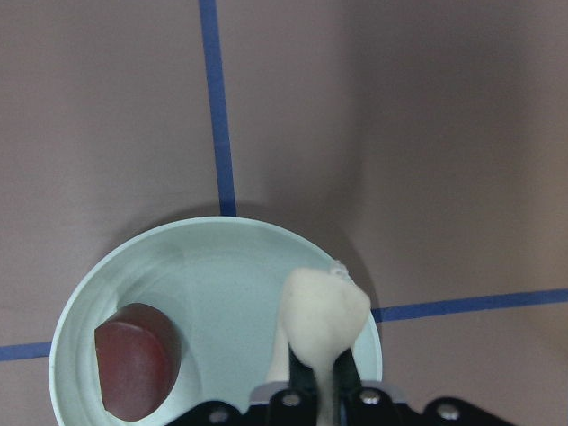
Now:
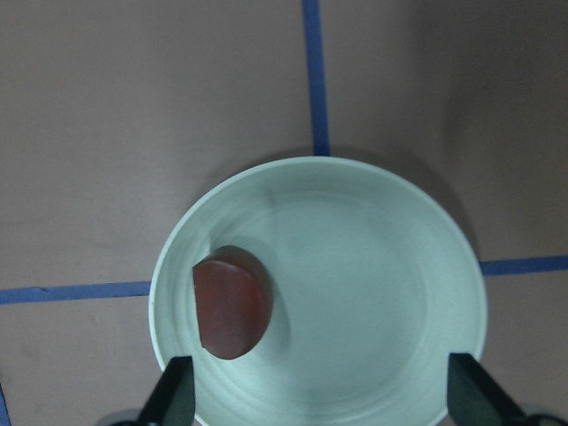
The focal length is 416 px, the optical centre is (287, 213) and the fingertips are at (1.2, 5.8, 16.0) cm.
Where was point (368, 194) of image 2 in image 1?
[272, 249]
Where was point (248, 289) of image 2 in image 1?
[152, 349]
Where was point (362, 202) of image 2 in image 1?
[267, 257]
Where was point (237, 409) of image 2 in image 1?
out of view
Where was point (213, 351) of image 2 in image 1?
[116, 414]
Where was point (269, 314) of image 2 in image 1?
[176, 372]
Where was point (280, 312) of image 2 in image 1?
[189, 367]
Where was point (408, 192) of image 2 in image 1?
[308, 249]
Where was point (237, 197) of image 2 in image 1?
[143, 255]
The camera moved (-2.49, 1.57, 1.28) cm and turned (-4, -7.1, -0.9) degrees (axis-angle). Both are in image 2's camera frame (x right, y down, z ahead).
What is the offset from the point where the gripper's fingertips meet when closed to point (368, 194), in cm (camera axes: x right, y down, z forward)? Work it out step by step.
Match in image 1: (272, 249)
Lens distortion: small
Corrected for the turn = (272, 249) rotated by (4, 7.1, 0.9) degrees = (323, 220)
Shift in x = 323 - 368 = -45 px
Pixels from centre = 323 - 287 = 36 px
Depth = (focal length · move right - pixels from centre · move ahead) / shift = (416 · (-2.49) - 36 · 1.28) / (-45) = (-1035.84 - 46.08) / (-45) = -1081.92 / (-45) = 24.0 cm
Right of the camera = (x - centre x) · depth / focal length = (368 - 287) · 24.0 / 416 = 4.7 cm
Down from the camera = (y - centre y) · depth / focal length = (194 - 213) · 24.0 / 416 = -1.1 cm
From the fingertips = (right, down, depth) - fingertips = (4.7, -1.1, 24.0) - (1.2, 5.8, 16.0) = (3.5, -6.9, 8.0) cm
Between the fingers? no
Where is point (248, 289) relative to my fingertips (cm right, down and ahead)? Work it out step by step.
Match in image 1: (152, 349)
Lens distortion: small
Corrected for the turn = (152, 349) rotated by (4, 7.1, 0.9) degrees = (207, 312)
Shift in x = 207 - 248 = -41 px
Pixels from centre = 207 - 287 = -80 px
Depth = (focal length · move right - pixels from centre · move ahead) / shift = (416 · (-2.49) - (-80) · 1.28) / (-41) = (-1035.84 - (-102.4)) / (-41) = -933.44 / (-41) = 22.8 cm
Right of the camera = (x - centre x) · depth / focal length = (248 - 287) · 22.8 / 416 = -2.1 cm
Down from the camera = (y - centre y) · depth / focal length = (289 - 213) · 22.8 / 416 = 4.2 cm
From the fingertips = (right, down, depth) - fingertips = (-2.1, 4.2, 22.8) - (1.2, 5.8, 16.0) = (-3.3, -1.6, 6.8) cm
Between the fingers? no
